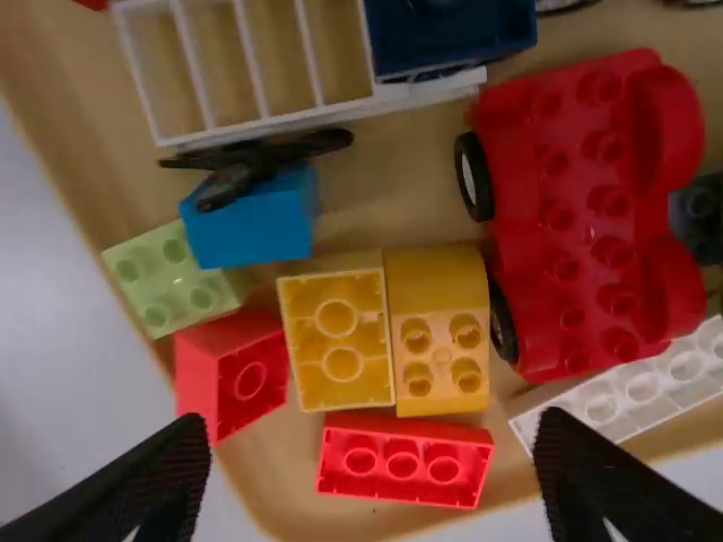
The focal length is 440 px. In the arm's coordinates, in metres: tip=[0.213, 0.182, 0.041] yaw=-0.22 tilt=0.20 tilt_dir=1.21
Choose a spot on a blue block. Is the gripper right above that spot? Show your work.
Blue block: at (251, 226)
Going straight down, the gripper lands at: (368, 345)
Offset right in the picture ≈ -0.032 m
Offset up in the picture ≈ 0.040 m
Picture right, in the arm's axes = (cos(yaw), sin(yaw)) = (cos(-0.22), sin(-0.22)) = (0.976, -0.218)
Picture up, in the arm's axes = (-sin(yaw), cos(yaw)) = (0.218, 0.976)
Move = offset right * picture right + offset up * picture up = -0.032 * (0.976, -0.218) + 0.040 * (0.218, 0.976) = (-0.023, 0.046) m
Target = tip + move = (0.213, 0.182) + (-0.023, 0.046) = (0.190, 0.228) m
Distance to move = sqrt((-0.023)^2 + 0.046^2) = 0.051 m
Lined up (within 0.02 m)? 0.051 >= 0.02, so no
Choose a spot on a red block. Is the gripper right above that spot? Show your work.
Red block: at (406, 463)
Going straight down, the gripper lands at: (368, 345)
Offset right in the picture ≈ 0.015 m
Offset up in the picture ≈ -0.058 m
Picture right, in the arm's axes = (cos(yaw), sin(yaw)) = (cos(-0.22), sin(-0.22)) = (0.976, -0.218)
Picture up, in the arm's axes = (-sin(yaw), cos(yaw)) = (0.218, 0.976)
Move = offset right * picture right + offset up * picture up = 0.015 * (0.976, -0.218) + (-0.058) * (0.218, 0.976) = (0.002, -0.060) m
Target = tip + move = (0.213, 0.182) + (0.002, -0.060) = (0.215, 0.122) m
Distance to move = sqrt(0.002^2 + (-0.060)^2) = 0.060 m
Lined up (within 0.02 m)? 0.060 >= 0.02, so no
